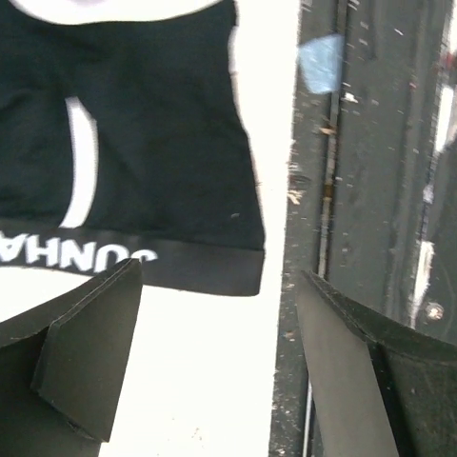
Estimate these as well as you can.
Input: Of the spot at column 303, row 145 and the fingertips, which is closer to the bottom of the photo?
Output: the fingertips
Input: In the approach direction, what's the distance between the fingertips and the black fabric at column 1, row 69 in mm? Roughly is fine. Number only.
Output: 121
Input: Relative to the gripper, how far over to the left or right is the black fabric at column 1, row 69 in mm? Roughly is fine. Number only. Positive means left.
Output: +119
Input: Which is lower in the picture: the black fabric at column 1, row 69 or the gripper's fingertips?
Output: the gripper's fingertips
